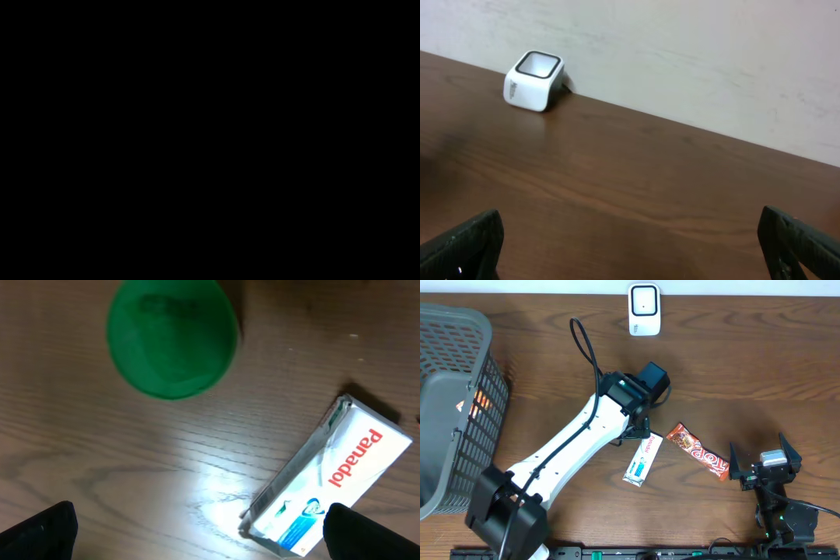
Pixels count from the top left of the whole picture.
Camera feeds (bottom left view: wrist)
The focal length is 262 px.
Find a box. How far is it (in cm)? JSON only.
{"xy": [332, 477], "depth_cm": 18.4}
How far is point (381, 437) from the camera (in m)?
0.172
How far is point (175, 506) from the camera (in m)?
0.248
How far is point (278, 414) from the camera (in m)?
0.206
